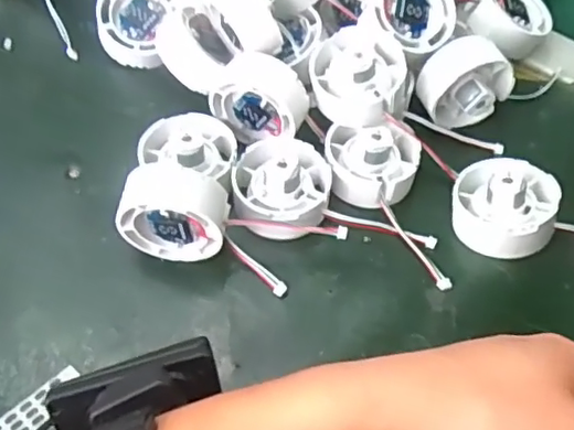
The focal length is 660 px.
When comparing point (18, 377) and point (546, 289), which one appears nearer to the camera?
point (18, 377)

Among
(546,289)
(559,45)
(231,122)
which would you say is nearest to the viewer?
(546,289)

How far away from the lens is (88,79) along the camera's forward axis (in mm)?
425

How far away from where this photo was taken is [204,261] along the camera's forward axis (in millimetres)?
361

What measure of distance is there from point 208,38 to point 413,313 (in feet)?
0.697

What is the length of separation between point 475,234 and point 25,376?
0.792 ft

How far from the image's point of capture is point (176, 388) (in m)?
0.264

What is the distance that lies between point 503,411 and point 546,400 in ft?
0.053

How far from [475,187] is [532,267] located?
53 mm

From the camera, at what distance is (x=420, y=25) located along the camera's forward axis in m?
0.398

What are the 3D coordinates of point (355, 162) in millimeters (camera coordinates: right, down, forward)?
(41, -31, 387)

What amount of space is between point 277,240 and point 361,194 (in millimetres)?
56

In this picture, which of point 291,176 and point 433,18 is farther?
point 433,18

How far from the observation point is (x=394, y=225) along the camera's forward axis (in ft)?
1.209

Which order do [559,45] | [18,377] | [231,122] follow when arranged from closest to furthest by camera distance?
1. [18,377]
2. [231,122]
3. [559,45]

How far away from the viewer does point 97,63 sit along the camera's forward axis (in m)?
0.438

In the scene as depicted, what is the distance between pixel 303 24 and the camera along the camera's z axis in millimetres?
415

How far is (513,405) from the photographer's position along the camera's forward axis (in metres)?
0.224

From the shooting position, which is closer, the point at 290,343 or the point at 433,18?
the point at 290,343

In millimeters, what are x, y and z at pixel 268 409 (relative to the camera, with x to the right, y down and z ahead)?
(-6, 68, 230)

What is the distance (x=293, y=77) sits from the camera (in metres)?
0.370

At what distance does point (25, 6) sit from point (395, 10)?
267mm

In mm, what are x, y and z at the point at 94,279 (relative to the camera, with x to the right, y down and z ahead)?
(-103, 34, 349)
